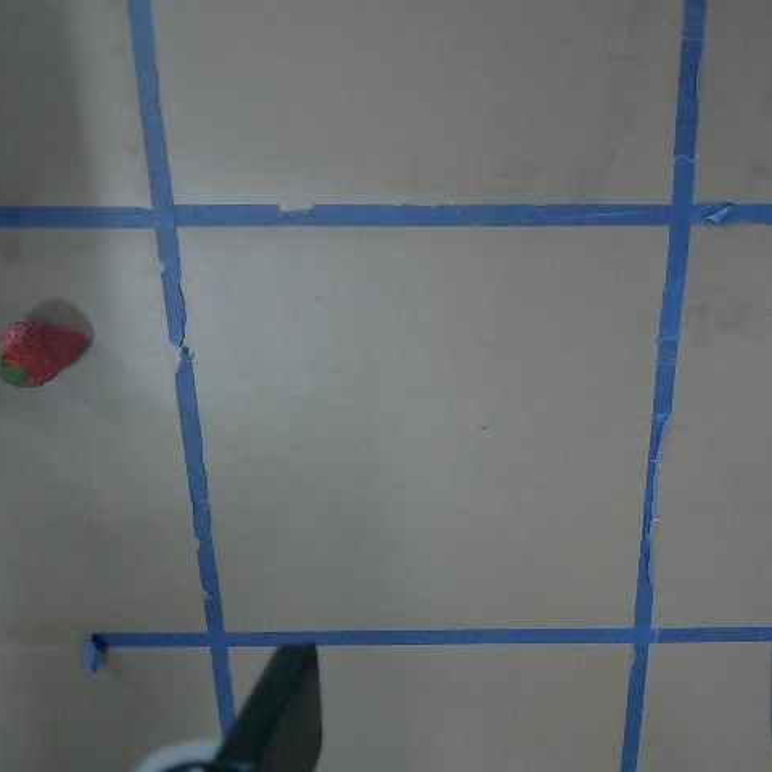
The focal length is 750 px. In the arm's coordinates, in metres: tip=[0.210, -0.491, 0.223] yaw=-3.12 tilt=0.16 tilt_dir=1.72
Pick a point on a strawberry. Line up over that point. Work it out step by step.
Strawberry: pixel (34, 353)
Spot straight below the gripper: (503, 387)
Error right in the picture ≈ -0.216 m
Error up in the picture ≈ 0.029 m
Picture right, in the arm's axes = (cos(yaw), sin(yaw)) = (cos(-3.12), sin(-3.12)) = (-1.000, -0.022)
Picture up, in the arm's axes = (-sin(yaw), cos(yaw)) = (0.022, -1.000)
Move = error right × picture right + error up × picture up = -0.216 × (-1.000, -0.022) + 0.029 × (0.022, -1.000) = (0.217, -0.024) m
Target = tip + move = (0.210, -0.491) + (0.217, -0.024) = (0.427, -0.515) m
Distance to move = √(0.217² + (-0.024)²) = 0.218 m
Lined up already (within 0.02 m)? 0.218 ≥ 0.02, so no
